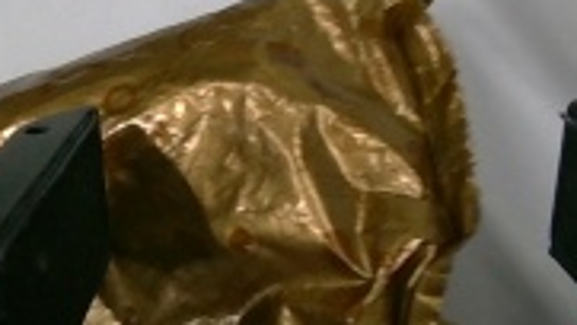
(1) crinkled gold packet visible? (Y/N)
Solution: Y.
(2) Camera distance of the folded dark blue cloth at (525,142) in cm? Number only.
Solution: Folded dark blue cloth not found.
